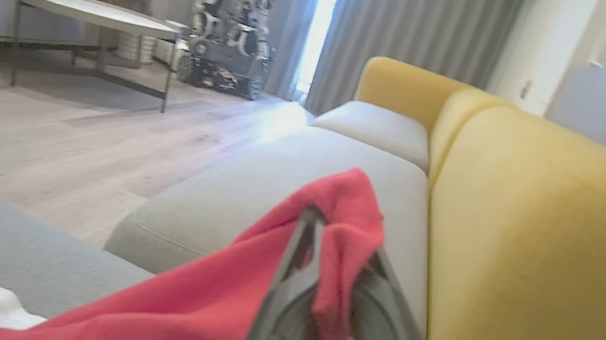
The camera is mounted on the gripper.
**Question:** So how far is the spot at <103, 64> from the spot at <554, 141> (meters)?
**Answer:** 2.95m

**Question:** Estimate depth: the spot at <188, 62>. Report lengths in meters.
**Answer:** 3.48m

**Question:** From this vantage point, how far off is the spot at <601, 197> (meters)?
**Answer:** 0.47m

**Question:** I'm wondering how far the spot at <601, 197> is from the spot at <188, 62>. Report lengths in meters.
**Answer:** 3.39m

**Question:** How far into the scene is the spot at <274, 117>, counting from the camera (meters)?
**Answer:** 3.21m

